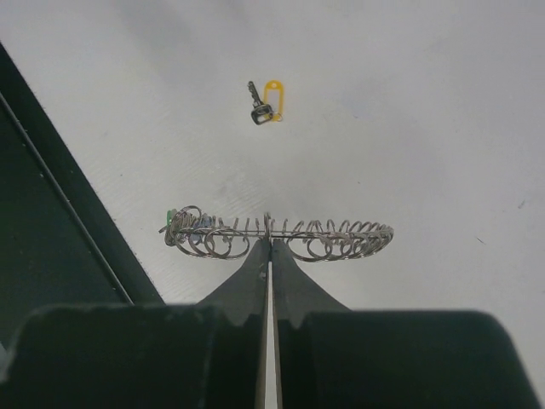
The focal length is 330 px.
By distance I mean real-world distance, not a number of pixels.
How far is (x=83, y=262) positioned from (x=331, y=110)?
0.331 meters

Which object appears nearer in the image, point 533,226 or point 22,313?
point 22,313

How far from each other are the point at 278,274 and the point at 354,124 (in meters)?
0.326

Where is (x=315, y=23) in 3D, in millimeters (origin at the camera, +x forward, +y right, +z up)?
(396, 50, 223)

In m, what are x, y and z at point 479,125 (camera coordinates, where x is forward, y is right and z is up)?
(0.399, 0.250, 0.101)

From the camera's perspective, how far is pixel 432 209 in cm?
39.1

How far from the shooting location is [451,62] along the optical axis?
1.318 feet

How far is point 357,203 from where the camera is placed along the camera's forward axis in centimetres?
38.6

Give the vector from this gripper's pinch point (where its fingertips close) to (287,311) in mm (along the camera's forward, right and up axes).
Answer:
(-73, 5, -6)

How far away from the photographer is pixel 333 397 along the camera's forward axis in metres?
0.029

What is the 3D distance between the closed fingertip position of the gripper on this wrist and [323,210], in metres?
0.242

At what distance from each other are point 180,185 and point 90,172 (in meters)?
0.102

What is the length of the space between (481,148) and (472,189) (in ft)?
0.169

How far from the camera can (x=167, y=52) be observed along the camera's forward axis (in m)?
0.385

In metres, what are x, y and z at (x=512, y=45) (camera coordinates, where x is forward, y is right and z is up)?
(0.407, 0.295, 0.202)

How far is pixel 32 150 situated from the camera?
37.2 cm

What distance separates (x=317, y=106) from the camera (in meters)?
0.390

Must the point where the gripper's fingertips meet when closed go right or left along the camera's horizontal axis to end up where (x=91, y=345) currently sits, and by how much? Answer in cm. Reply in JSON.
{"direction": "left", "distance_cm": 1.6}

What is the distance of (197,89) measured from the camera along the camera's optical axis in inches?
15.14

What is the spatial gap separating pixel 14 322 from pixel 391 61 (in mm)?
520

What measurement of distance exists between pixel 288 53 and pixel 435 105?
7.39 inches

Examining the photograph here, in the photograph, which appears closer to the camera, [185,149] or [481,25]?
[185,149]

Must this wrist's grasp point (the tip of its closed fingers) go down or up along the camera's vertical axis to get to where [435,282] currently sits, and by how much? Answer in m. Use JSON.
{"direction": "down", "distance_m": 0.068}

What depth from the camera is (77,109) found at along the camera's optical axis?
0.376m
